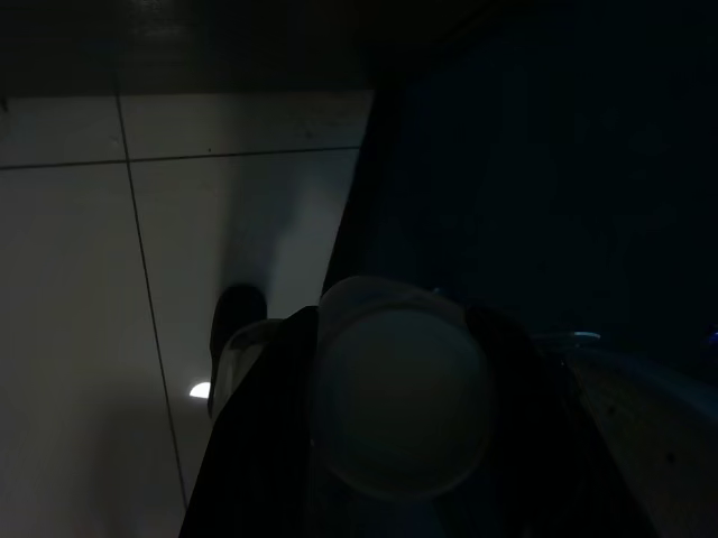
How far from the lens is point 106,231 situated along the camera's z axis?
1.801 ft

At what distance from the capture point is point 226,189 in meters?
0.575

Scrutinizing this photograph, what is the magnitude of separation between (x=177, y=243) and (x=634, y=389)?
0.525m

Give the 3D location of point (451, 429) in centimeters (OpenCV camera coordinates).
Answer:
(1.8, 3.1, 8.6)

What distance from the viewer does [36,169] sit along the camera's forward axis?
0.521m

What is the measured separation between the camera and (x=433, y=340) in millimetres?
92

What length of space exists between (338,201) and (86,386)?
41.4 cm

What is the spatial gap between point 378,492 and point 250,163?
0.543 meters

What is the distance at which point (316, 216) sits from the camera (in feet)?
2.029

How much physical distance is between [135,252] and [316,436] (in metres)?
0.546

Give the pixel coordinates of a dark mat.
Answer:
(560, 168)

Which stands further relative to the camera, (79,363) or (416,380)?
(79,363)

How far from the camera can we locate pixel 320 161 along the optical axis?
0.608m

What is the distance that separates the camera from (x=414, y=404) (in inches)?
3.46

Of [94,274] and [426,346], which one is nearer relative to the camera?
[426,346]

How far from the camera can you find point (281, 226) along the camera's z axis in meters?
0.603

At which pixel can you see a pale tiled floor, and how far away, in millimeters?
(100, 293), 561 millimeters

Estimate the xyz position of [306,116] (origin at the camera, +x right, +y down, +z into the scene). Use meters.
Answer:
(-0.070, -0.204, 0.595)
